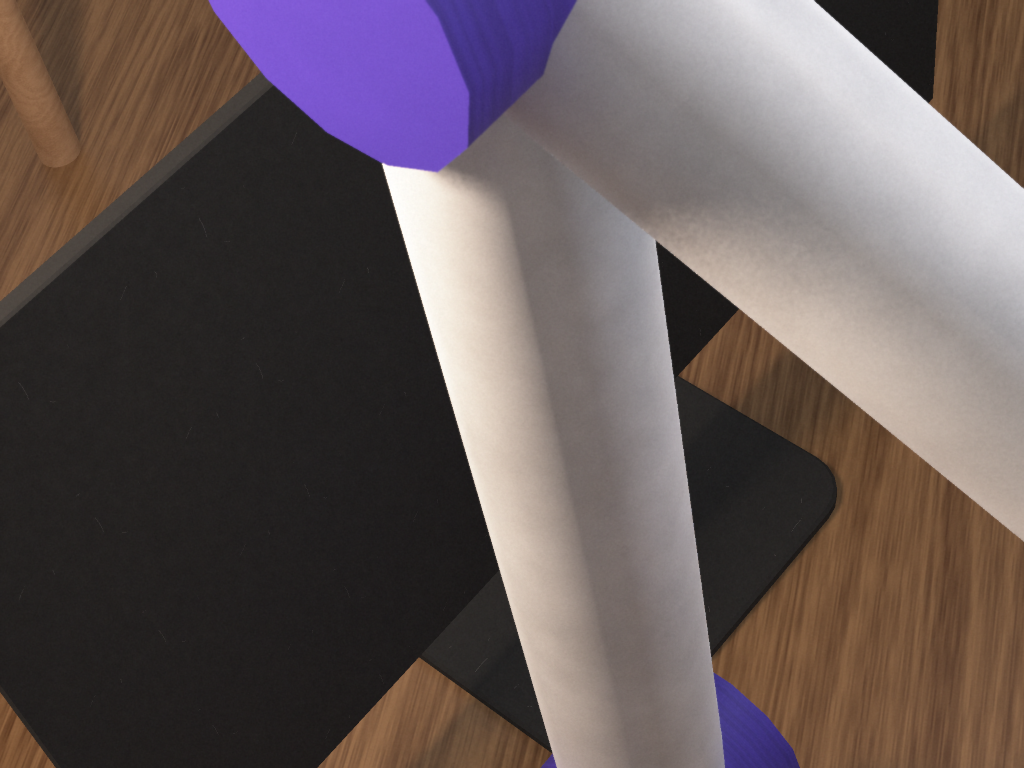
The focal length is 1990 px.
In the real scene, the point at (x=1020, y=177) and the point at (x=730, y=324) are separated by 0.201m, point to point.
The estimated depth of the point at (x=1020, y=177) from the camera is 1.188m.
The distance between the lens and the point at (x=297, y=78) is 0.429m.
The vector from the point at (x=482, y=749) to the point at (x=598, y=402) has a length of 0.531m.
